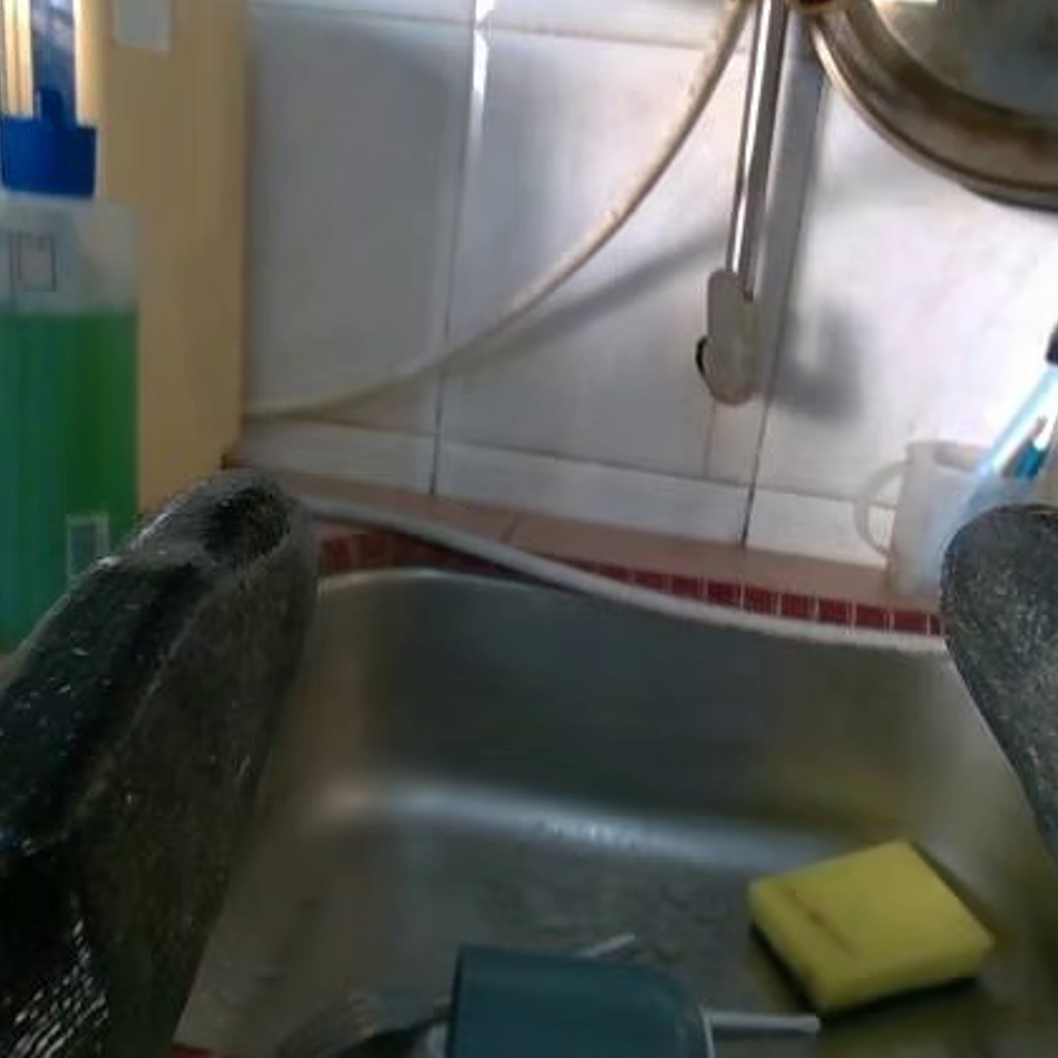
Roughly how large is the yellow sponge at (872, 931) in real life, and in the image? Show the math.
Real span ≈ 6.9 cm
Endpoints: (853, 855), (889, 994)
Span in the image = √((889 − 853)² + (994 − 855)²) = 144 px
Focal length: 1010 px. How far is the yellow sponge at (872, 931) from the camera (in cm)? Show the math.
Distance = focal length × real span ÷ span in the image = 1010 × 6.9 ÷ 144 = 48.4 cm
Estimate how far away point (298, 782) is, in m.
0.501
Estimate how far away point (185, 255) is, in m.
0.489
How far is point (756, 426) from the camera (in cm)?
58.7
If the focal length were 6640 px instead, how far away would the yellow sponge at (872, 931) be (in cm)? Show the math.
Distance = focal length × real span ÷ span in the image = 6640 × 6.9 ÷ 144 = 318.2 cm
